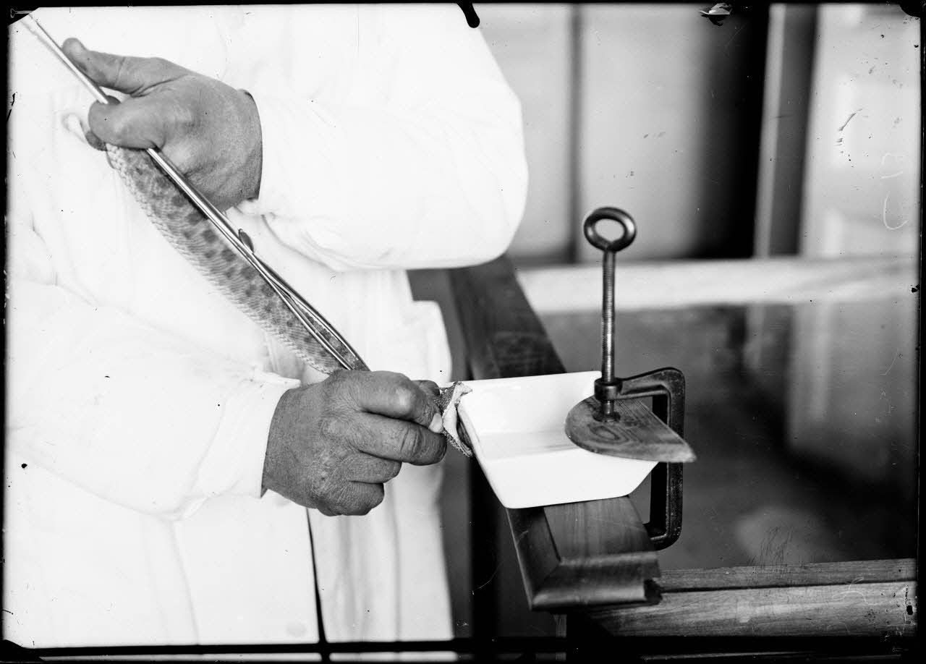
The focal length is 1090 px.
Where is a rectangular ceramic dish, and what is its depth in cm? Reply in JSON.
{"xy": [540, 442], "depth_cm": 65.5}
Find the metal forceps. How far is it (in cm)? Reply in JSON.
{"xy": [228, 231], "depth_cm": 67.9}
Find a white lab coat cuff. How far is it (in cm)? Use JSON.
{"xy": [240, 440], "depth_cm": 72.1}
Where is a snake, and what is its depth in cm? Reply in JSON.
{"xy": [237, 271], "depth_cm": 70.7}
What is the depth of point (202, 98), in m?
0.673
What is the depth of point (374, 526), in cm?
84.7
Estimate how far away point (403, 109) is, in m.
0.784
